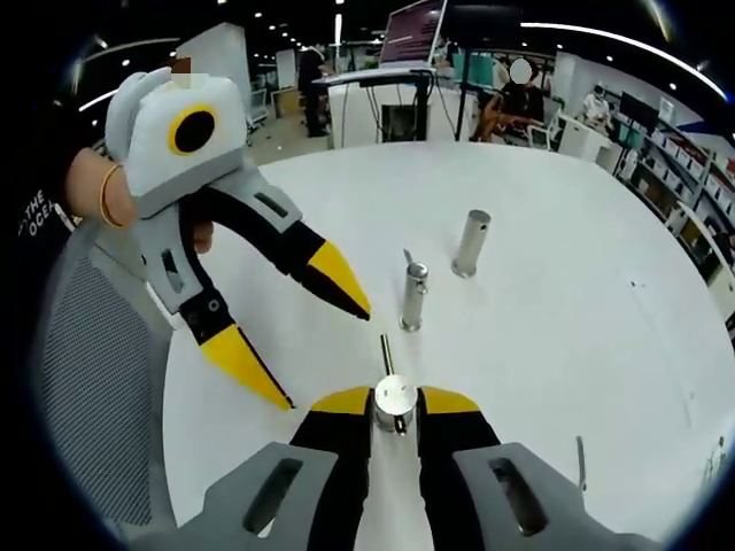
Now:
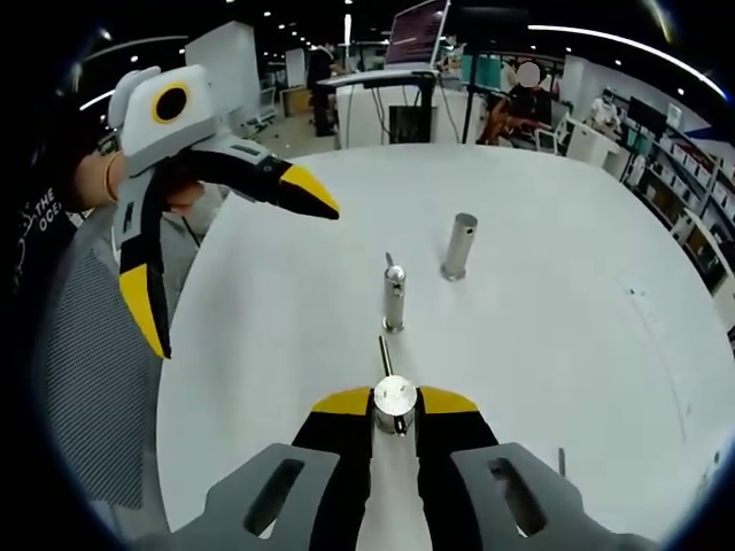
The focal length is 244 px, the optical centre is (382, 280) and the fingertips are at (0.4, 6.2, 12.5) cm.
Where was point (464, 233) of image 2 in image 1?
[478, 230]
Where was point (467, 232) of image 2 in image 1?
[481, 228]
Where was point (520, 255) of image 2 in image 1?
[528, 251]
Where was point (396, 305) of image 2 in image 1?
[416, 303]
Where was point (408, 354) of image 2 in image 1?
[419, 352]
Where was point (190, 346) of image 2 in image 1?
[192, 352]
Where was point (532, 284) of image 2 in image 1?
[540, 279]
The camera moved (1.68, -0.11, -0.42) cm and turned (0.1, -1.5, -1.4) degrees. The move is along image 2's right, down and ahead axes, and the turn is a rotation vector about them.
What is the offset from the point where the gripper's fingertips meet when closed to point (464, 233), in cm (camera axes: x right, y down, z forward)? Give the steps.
Match in image 1: (478, 230)
Lens distortion: too large to triangulate
Estimated depth: about 18.8 cm
Right of the camera: about 6.6 cm
Down from the camera: about -3.8 cm
Offset = (right, down, depth) - fingertips = (6.6, -3.8, 18.8) - (0.4, 6.2, 12.5) = (6.2, -10.0, 6.3) cm
Between the fingers? no
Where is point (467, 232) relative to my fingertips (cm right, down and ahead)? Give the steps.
Match in image 1: (481, 228)
Lens distortion: too large to triangulate
Estimated depth: about 18.8 cm
Right of the camera: about 6.9 cm
Down from the camera: about -3.9 cm
Offset = (right, down, depth) - fingertips = (6.9, -3.9, 18.8) - (0.4, 6.2, 12.5) = (6.5, -10.1, 6.3) cm
Between the fingers? no
